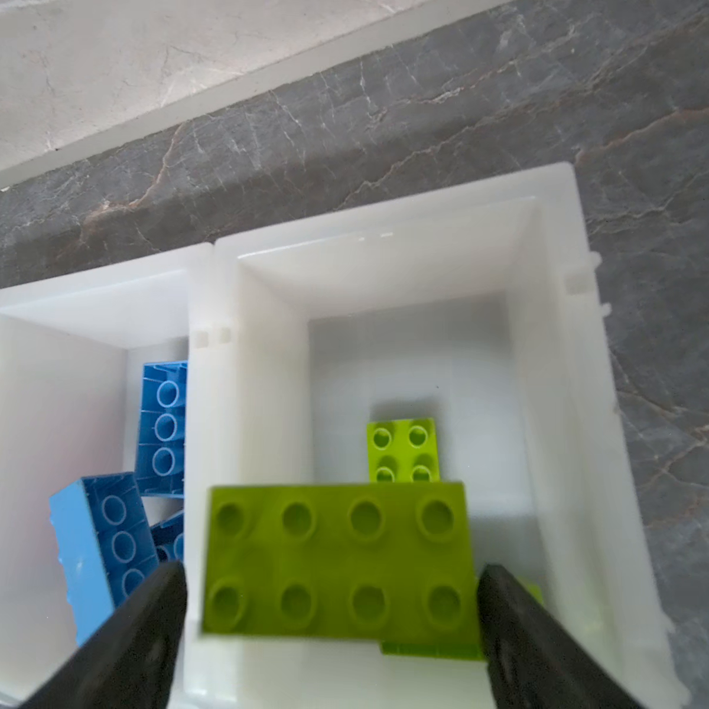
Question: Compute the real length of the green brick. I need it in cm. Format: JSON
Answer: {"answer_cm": 5.9}

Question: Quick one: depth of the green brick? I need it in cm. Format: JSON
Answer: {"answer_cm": 8.6}

